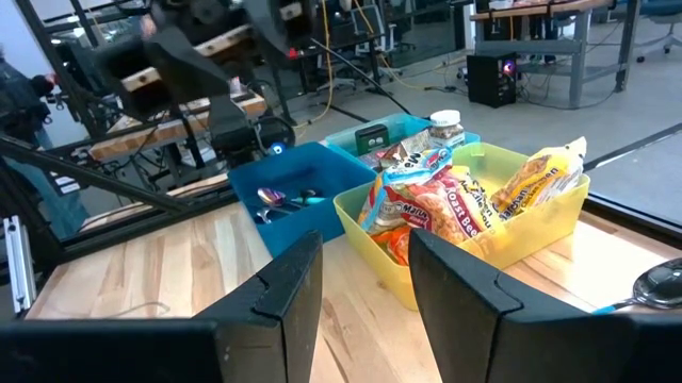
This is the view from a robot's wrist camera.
The packets @ (x=448, y=197) lies at roughly 0.342 m from the camera.
